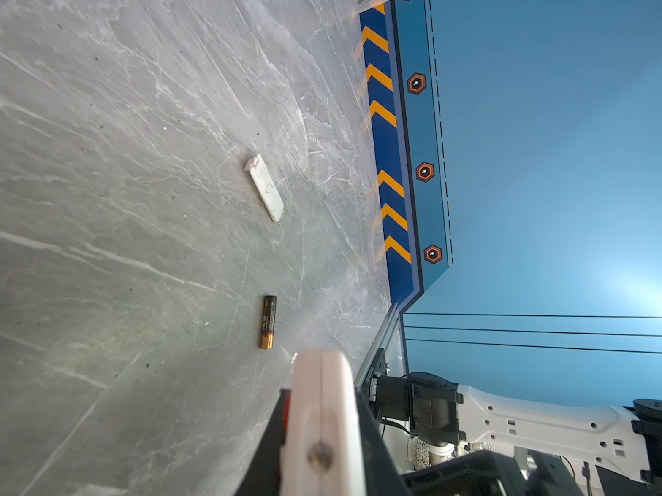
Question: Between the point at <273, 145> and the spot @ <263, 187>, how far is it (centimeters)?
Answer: ~5.8 centimetres.

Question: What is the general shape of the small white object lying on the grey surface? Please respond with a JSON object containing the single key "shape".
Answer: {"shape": "rectangular"}

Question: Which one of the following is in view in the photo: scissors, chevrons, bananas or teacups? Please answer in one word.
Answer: Chevrons

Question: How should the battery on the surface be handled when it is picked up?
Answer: It should be grasped gently around its sides, without crushing or puncturing its casing.

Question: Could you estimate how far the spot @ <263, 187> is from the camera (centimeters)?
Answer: ~25.1 centimetres.

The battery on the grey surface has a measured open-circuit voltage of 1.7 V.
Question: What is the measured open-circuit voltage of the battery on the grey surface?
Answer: The measured open-circuit voltage of the battery is 1.7 V.

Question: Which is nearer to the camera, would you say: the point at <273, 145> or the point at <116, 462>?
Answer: The point at <116, 462>.

